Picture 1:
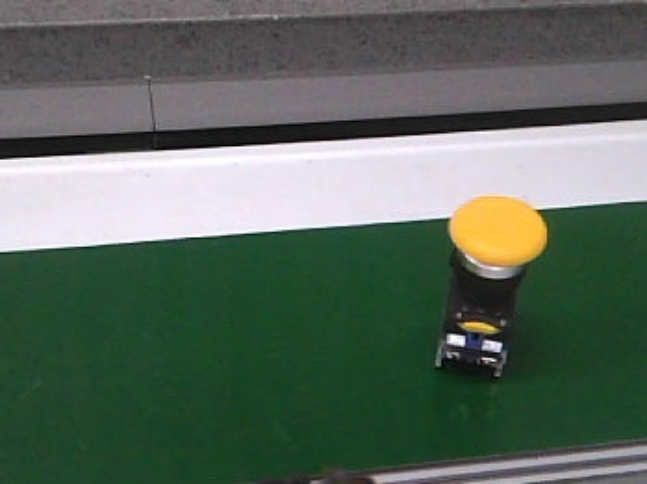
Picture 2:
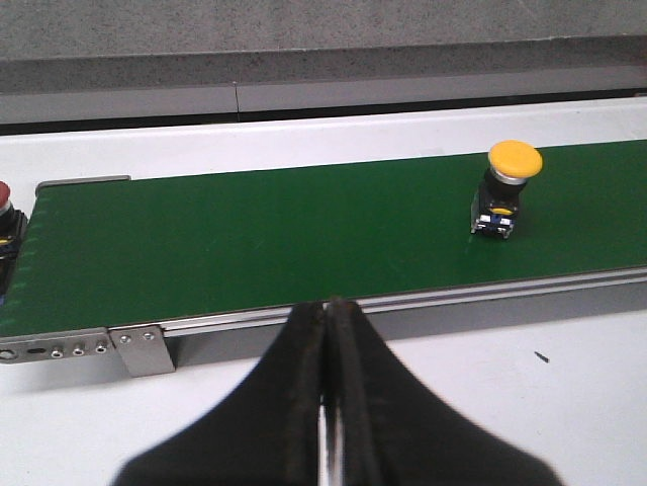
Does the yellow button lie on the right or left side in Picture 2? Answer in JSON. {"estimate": "right"}
